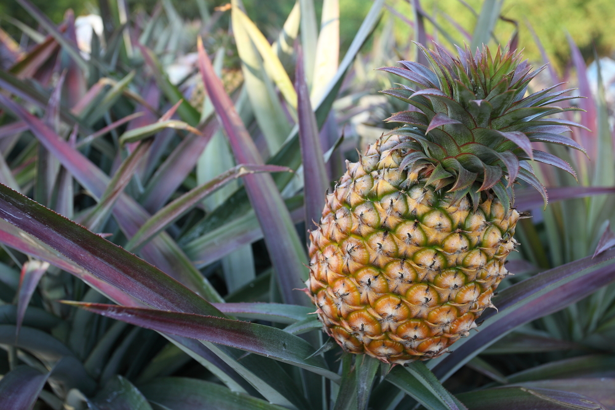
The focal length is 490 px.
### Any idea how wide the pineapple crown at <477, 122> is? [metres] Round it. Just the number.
0.15

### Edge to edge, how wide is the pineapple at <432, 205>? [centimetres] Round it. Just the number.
13

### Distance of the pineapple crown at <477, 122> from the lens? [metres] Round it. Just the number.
0.34

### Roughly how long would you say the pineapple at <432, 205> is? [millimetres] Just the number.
239

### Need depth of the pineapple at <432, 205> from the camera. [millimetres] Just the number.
338

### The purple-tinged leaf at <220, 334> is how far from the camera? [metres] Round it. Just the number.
0.32

